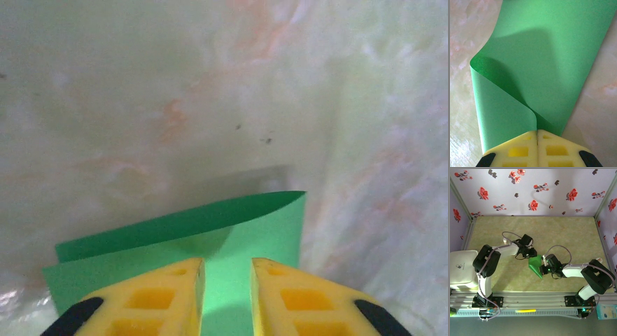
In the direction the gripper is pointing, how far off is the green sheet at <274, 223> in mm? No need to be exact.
21

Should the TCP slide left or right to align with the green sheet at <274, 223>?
right

